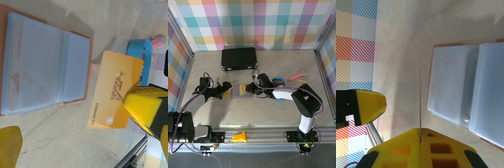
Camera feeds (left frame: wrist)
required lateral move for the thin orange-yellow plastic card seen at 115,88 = Right
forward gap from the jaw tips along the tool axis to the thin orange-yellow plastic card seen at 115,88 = 8cm
